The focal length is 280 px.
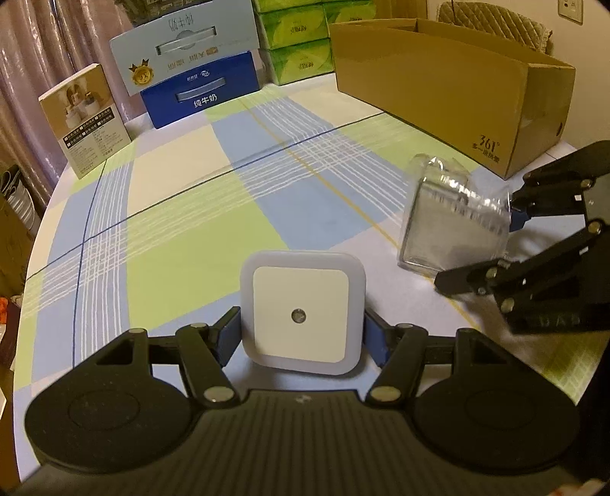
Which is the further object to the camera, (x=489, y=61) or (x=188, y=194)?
(x=188, y=194)

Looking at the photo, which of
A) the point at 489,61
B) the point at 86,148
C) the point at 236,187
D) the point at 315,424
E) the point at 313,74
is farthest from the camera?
the point at 313,74

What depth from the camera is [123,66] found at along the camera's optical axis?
0.356 meters

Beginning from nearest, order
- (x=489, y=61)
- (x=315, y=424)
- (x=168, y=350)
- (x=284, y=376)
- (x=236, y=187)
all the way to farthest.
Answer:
1. (x=315, y=424)
2. (x=168, y=350)
3. (x=284, y=376)
4. (x=489, y=61)
5. (x=236, y=187)

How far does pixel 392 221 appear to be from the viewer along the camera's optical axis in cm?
22.7

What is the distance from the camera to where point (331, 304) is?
0.130 m

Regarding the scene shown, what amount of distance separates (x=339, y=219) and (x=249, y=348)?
137 millimetres

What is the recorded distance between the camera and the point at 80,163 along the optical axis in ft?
1.281

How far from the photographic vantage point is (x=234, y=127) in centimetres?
40.3

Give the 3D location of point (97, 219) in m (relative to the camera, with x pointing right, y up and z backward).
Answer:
(-0.273, 0.033, -0.305)

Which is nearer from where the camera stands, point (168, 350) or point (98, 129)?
point (168, 350)

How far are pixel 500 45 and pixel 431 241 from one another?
1.345 ft

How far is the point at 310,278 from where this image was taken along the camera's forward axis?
132mm

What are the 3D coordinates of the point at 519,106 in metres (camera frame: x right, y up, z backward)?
(0.196, 0.124, -0.179)

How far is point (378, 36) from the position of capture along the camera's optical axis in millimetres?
287

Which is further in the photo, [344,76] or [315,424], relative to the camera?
[344,76]

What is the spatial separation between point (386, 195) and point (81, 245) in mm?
354

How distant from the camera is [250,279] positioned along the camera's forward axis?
13.9 cm

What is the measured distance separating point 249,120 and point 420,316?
0.374 m

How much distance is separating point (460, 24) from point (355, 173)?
0.855 m

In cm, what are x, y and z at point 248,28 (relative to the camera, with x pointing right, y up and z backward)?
(-10.2, 40.3, -41.6)

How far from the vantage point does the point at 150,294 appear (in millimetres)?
213

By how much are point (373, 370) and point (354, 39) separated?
41.3 cm
